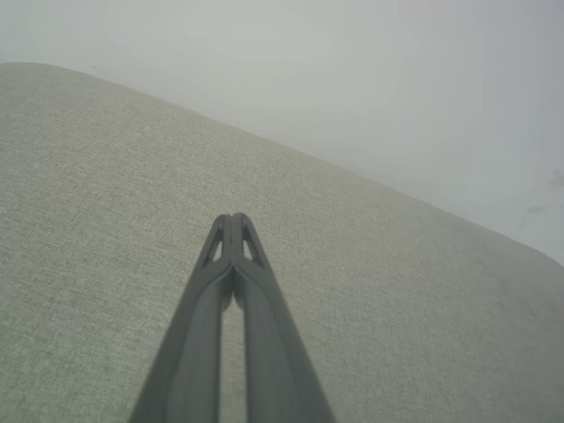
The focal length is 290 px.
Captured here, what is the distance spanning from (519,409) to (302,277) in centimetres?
21.4

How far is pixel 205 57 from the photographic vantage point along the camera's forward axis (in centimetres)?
56.0

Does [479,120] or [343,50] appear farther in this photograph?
[479,120]

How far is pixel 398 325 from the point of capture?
10.33 inches

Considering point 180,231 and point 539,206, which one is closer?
point 180,231

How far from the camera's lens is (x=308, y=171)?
0.412 m

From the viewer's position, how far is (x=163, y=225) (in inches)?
8.94

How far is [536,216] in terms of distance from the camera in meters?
0.795

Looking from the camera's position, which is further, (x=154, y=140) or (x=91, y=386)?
(x=154, y=140)

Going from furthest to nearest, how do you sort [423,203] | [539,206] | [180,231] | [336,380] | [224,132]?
[539,206] > [423,203] > [224,132] > [180,231] > [336,380]

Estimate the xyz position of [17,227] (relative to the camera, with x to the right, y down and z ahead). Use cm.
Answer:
(-18.1, 1.1, 17.2)

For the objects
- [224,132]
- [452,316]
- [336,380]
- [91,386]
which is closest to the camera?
[91,386]

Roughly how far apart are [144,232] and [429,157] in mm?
670

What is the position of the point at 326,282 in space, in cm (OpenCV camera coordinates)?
(3.8, 6.3, 26.0)

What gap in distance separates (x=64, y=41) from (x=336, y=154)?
649 millimetres

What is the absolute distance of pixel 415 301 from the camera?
0.294 metres

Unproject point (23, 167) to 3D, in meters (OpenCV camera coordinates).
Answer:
(-0.215, -0.037, 0.208)

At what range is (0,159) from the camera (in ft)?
0.670

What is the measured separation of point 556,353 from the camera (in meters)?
0.337

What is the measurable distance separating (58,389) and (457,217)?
1.879 ft

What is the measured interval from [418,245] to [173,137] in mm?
328

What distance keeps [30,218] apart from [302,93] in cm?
54.2

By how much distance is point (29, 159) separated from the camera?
0.709ft
